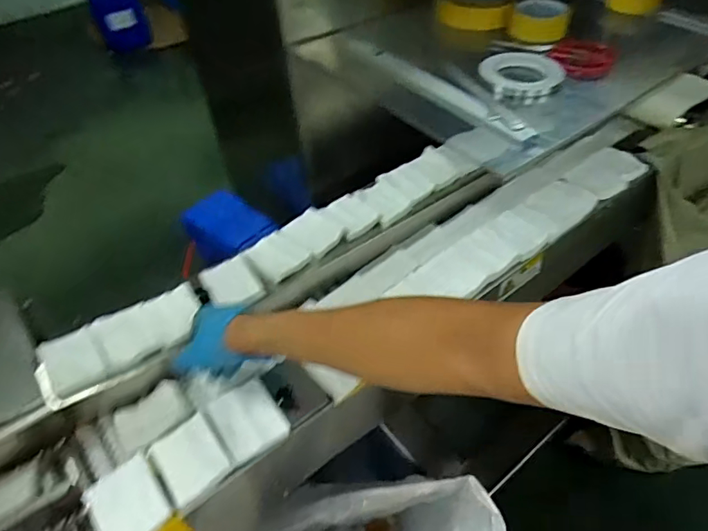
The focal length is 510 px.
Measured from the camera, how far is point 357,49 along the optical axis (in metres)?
0.83

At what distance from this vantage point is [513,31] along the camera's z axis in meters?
0.80

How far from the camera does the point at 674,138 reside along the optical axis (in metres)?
0.95

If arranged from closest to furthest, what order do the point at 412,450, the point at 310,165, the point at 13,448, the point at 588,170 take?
1. the point at 13,448
2. the point at 588,170
3. the point at 310,165
4. the point at 412,450

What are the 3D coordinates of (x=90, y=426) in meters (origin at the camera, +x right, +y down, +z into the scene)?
(-0.352, 0.217, 0.720)

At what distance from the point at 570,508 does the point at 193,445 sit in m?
1.09

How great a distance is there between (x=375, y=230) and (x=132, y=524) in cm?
52.2

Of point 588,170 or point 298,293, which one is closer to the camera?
point 298,293

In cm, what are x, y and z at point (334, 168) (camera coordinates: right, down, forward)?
(-3.7, -19.8, 105.1)

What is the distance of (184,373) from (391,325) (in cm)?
39.7

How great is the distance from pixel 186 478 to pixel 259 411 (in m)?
0.11

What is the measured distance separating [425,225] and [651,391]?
0.65 m

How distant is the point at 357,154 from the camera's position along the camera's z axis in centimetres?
101.7

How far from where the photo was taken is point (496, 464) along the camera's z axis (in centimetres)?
133.4

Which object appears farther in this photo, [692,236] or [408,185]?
[692,236]

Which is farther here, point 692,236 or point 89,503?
point 692,236

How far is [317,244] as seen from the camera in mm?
818

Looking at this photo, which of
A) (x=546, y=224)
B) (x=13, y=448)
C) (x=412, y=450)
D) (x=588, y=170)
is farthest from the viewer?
(x=412, y=450)

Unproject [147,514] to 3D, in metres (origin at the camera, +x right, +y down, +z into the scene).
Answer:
(-0.215, 0.262, 0.557)

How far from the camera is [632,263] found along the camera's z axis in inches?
41.01

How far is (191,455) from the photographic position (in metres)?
0.59

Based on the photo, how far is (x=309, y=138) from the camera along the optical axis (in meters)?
0.97
